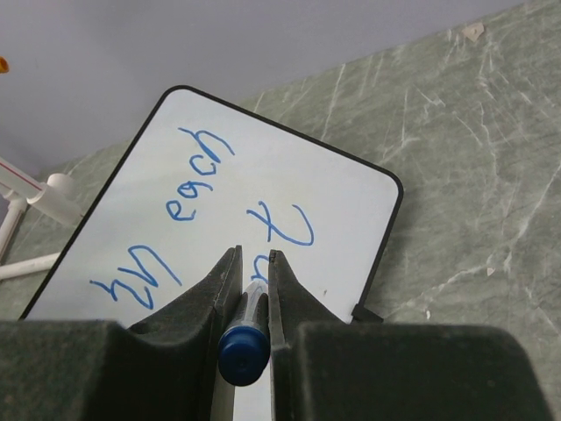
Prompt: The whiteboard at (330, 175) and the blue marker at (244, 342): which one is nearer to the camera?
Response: The blue marker.

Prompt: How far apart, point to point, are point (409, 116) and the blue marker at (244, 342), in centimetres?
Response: 49.5 cm.

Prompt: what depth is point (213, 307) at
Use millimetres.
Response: 88 mm.

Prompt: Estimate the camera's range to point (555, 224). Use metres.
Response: 0.375 m.

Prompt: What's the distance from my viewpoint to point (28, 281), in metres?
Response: 0.698 m.

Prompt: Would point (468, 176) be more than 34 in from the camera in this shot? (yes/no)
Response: No.

